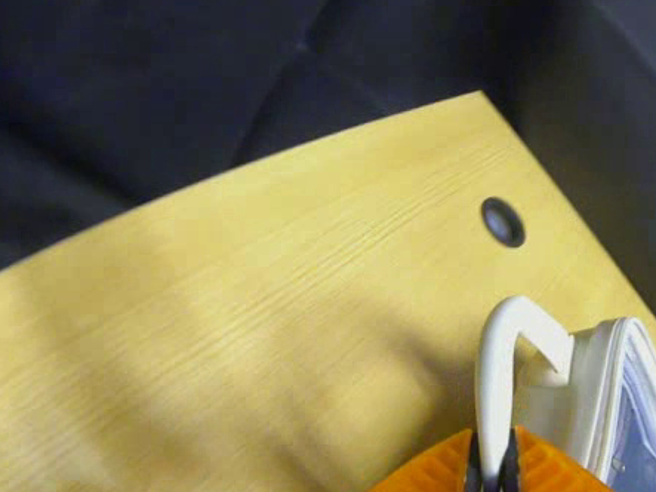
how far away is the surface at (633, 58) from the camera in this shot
roughly 34.7 cm
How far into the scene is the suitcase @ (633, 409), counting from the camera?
roughly 22.4 cm
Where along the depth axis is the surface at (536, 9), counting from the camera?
roughly 39.3 cm
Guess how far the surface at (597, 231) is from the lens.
roughly 45.0 cm
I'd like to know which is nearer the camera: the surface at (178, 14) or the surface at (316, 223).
the surface at (316, 223)
